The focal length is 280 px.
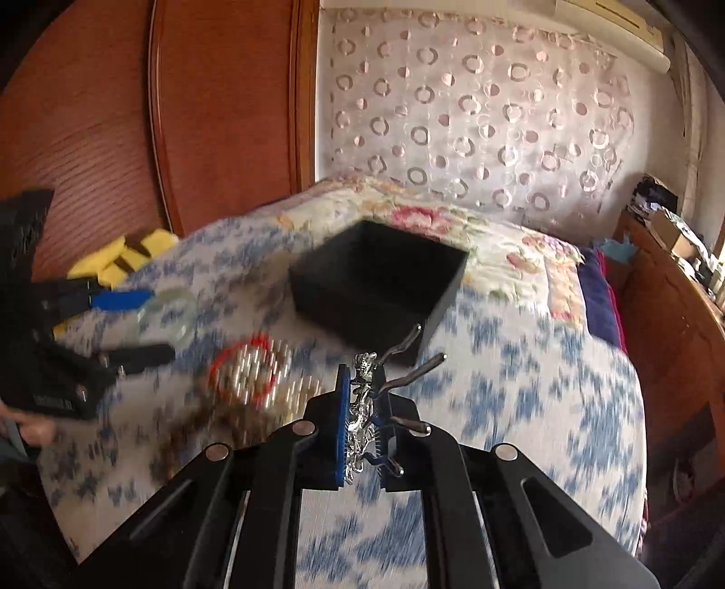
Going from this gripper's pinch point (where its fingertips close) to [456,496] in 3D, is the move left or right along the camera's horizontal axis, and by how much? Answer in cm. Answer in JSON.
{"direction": "right", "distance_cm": 2.2}

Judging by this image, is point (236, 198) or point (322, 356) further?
point (236, 198)

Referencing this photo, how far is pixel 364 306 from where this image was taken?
206mm

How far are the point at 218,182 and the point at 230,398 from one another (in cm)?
101.2

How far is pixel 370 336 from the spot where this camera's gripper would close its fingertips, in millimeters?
94

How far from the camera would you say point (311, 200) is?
111.8 centimetres

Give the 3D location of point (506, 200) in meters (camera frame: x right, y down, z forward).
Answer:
(1.054, -0.759, 1.724)

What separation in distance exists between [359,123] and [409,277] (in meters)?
2.08

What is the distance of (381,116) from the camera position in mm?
1745

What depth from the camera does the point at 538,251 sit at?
99.8 cm

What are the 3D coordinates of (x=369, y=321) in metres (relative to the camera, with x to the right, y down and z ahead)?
(0.006, 0.012, 0.213)

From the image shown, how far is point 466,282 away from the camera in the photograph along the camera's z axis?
79.3 cm

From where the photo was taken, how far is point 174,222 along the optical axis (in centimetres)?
78.6

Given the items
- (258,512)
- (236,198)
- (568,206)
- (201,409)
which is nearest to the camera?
(258,512)

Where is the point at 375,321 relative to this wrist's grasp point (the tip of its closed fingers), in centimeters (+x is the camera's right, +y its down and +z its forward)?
(1.0, -2.4, 7.9)

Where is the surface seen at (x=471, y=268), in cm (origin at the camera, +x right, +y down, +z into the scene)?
(36.2, -12.0, 86.0)

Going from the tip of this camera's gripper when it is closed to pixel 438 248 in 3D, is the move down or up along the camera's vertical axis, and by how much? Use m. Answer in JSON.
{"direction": "up", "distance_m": 0.096}

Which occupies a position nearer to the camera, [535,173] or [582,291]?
[582,291]

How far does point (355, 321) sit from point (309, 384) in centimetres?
6.2

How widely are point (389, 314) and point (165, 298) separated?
7.07 inches

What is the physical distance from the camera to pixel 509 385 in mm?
211

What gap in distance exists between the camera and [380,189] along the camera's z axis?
1335mm

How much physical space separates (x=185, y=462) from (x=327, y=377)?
5.31 inches

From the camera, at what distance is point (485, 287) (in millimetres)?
783

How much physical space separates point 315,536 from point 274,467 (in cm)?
11.8

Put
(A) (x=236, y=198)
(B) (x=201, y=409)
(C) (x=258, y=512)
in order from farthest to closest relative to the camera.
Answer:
(A) (x=236, y=198), (B) (x=201, y=409), (C) (x=258, y=512)
